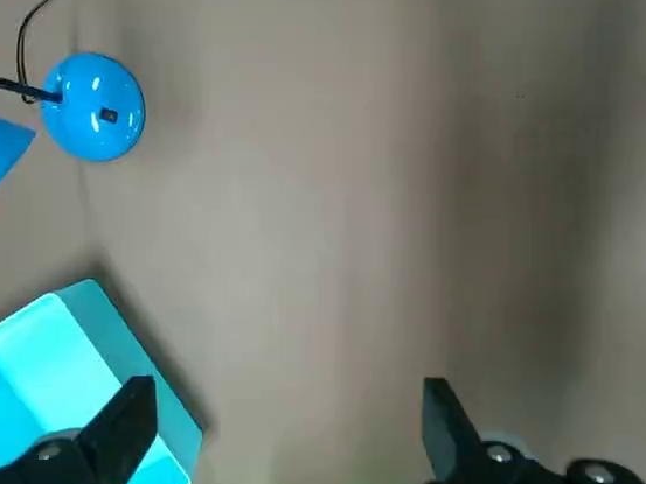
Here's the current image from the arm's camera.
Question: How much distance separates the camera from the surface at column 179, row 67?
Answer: 60.1 cm

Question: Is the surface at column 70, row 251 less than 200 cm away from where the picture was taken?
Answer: yep

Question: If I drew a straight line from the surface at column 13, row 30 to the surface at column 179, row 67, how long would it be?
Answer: 23.0 cm

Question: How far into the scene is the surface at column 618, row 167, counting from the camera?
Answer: 61.3 cm

